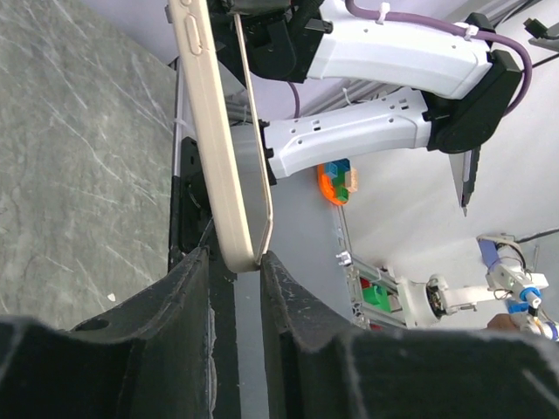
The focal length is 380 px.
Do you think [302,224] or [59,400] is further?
[302,224]

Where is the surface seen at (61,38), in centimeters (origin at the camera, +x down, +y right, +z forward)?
(-22.5, -28.7, 47.2)

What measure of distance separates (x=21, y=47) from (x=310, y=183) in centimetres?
65.2

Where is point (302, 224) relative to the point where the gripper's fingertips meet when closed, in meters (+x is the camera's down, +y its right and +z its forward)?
(0.014, 0.066, 0.667)

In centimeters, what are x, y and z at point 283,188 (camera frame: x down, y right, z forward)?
(-4.4, 0.7, 81.0)

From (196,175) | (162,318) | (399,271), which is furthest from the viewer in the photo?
(399,271)

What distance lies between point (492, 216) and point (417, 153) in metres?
0.848

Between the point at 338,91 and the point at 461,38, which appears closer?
the point at 461,38

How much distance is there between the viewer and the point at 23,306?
0.317m

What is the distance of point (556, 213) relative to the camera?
2023 millimetres

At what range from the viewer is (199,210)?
21.46 inches

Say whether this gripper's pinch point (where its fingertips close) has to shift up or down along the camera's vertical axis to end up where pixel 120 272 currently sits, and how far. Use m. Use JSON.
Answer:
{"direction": "down", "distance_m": 0.053}

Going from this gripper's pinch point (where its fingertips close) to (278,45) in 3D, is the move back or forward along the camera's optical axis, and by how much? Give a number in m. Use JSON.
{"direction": "forward", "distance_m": 0.167}

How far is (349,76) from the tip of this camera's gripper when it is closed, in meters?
0.279

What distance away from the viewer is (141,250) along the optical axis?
44.5 cm

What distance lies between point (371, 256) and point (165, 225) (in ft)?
6.253

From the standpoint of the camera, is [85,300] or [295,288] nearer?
[295,288]

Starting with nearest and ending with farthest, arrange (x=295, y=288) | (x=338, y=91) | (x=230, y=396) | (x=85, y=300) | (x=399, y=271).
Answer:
(x=295, y=288) < (x=85, y=300) < (x=230, y=396) < (x=338, y=91) < (x=399, y=271)

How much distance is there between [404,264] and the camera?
2407 mm

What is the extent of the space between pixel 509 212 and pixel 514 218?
111mm

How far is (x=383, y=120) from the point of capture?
1.467 feet

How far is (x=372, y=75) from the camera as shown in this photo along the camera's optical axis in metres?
0.373

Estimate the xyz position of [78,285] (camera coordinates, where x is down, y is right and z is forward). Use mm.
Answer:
(77, -205, 366)

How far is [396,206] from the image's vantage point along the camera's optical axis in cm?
174.6

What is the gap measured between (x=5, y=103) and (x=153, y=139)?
19.6 centimetres

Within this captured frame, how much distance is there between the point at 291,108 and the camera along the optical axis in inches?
32.21

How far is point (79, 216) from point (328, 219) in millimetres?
639
